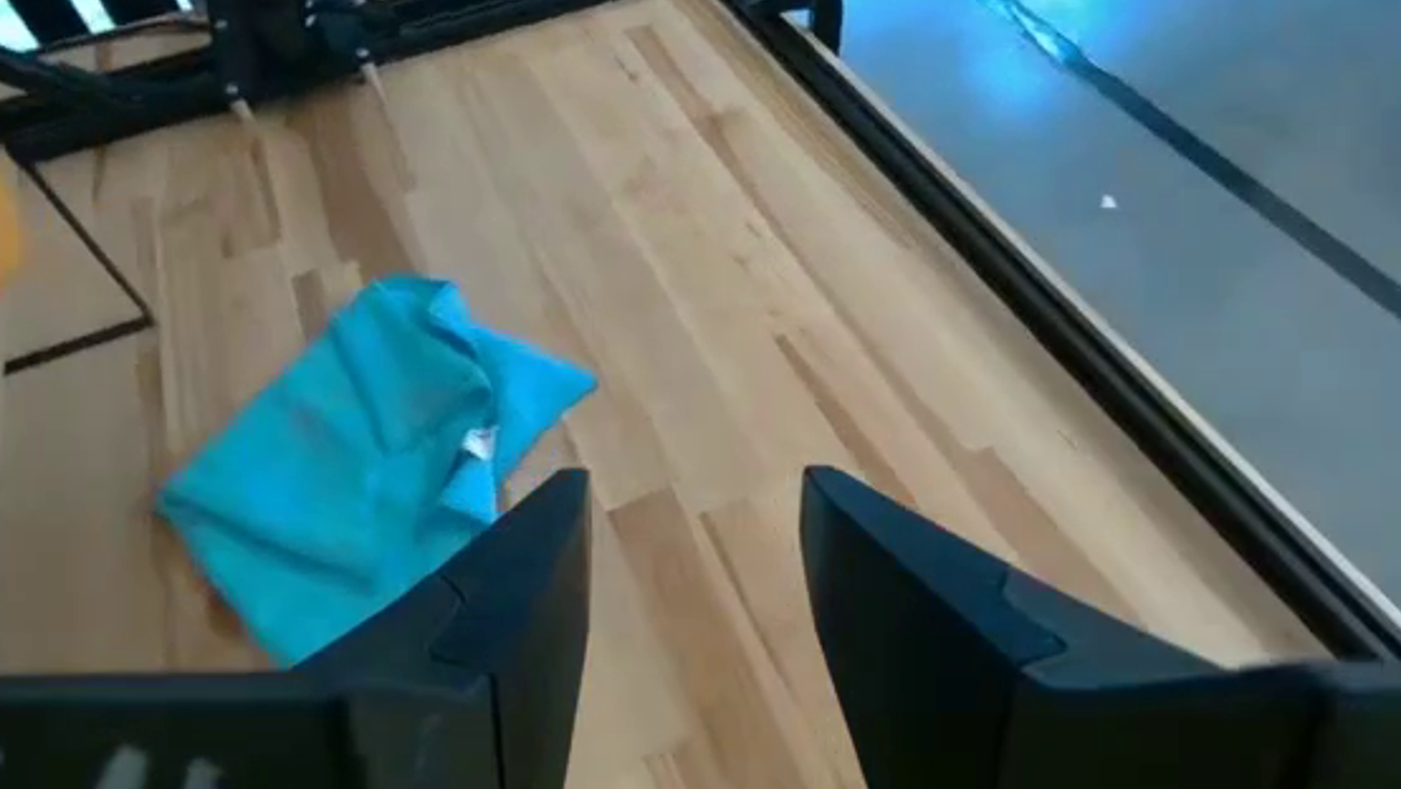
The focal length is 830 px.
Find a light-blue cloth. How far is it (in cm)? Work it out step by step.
Pixel: (340, 489)
Endpoints: (228, 601), (498, 335)
Apparent size = √((498 - 228)² + (601 - 335)²) = 379 px
Actual size ≈ 20.2 cm
Distance from the camera = focal length × actual size / apparent size = 830 × 20.2 / 379 = 44.2 cm
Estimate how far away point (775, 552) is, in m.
0.42
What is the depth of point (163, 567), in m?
0.43
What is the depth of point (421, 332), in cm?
49.1
